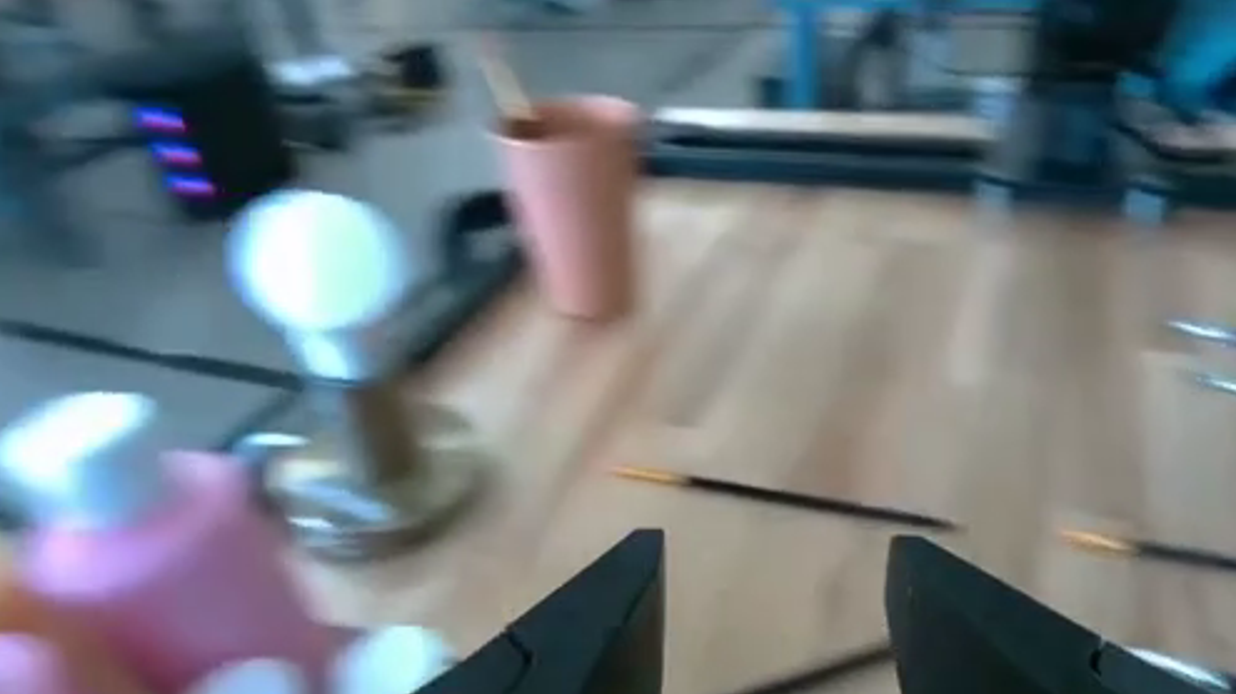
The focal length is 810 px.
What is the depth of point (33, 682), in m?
0.16
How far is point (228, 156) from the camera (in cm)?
310.9
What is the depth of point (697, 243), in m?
0.61
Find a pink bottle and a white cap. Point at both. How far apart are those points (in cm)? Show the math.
Pink bottle: at (156, 550), depth ≈ 19.0 cm
White cap: at (71, 453), depth ≈ 17.9 cm
Offset in the image plane ≈ 2.6 cm
Depth offset = 19.0 - 17.9 = 1.1 cm
Distance = √(offset in the image plane² + depth offset²) = √(2.6² + 1.1²) = 2.8 cm
